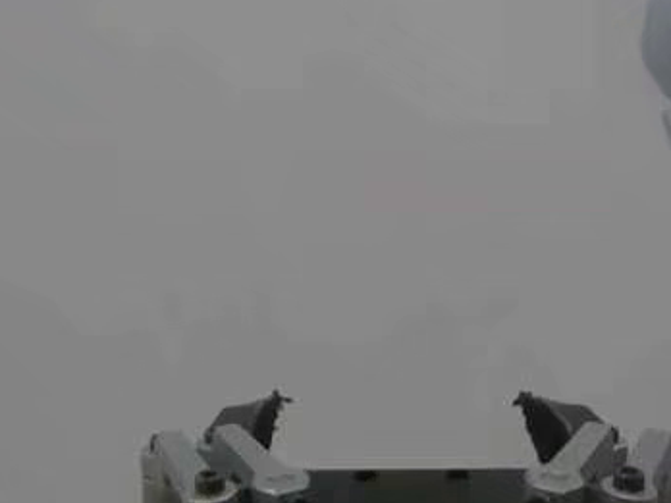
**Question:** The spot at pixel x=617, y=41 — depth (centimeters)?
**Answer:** 75.4 centimeters, roughly.

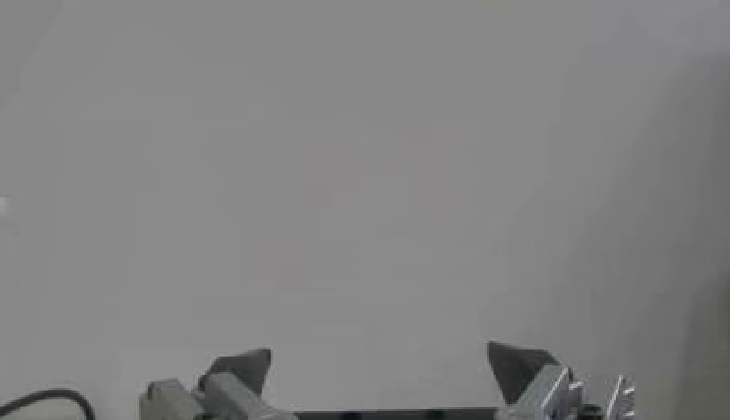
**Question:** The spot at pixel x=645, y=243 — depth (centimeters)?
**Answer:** 61.6 centimeters, roughly.

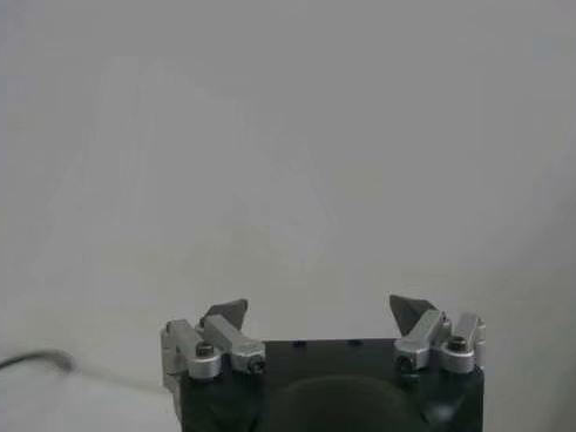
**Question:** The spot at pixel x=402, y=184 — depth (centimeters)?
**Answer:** 41.1 centimeters, roughly.

